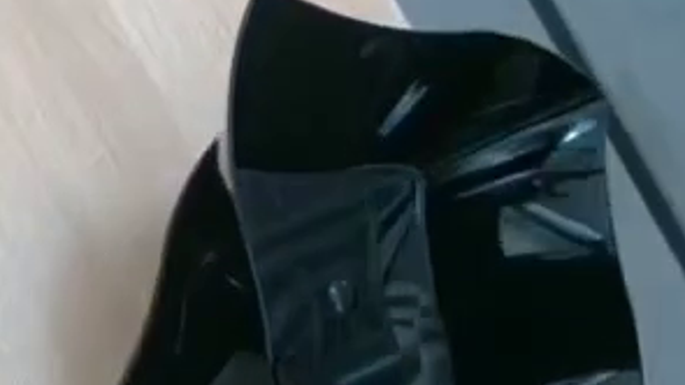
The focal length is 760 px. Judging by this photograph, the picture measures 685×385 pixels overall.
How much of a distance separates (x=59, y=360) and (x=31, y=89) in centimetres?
6.6

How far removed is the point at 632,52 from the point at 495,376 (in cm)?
167.8

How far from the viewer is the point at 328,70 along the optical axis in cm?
13.9

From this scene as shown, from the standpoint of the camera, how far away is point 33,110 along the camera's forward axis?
17.2 centimetres

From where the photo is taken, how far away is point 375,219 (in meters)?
0.139

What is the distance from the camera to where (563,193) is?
5.95 inches

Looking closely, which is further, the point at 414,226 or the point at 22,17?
the point at 22,17

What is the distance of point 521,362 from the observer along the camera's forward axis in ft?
0.473

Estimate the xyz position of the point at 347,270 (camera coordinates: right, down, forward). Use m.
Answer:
(0.000, 0.014, 0.131)

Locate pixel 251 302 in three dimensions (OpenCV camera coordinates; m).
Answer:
(-0.015, 0.018, 0.119)

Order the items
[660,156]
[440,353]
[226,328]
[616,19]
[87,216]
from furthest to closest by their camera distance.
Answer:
[616,19], [660,156], [87,216], [440,353], [226,328]

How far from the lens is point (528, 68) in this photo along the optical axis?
0.150m

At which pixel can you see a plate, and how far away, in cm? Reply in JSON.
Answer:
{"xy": [453, 277], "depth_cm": 14.5}

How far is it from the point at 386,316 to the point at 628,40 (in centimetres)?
170.5

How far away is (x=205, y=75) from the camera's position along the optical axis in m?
0.202

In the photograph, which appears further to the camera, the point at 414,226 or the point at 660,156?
the point at 660,156

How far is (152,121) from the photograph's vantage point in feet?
0.618

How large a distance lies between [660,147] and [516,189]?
1.530m
